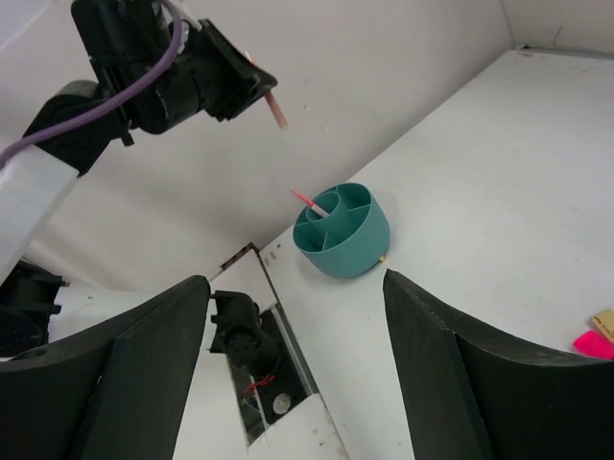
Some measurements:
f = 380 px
Find the depth of pixel (554,106). Use mm.
Answer: 626 mm
What's the distance to pixel (578,16) from the camera position in mm?
Answer: 659 mm
What is the Euclidean distance between pixel (68,106) and pixel (59,316) in mm?
Answer: 243 mm
What's the camera's distance to pixel (302,221) in mm?
Answer: 645 mm
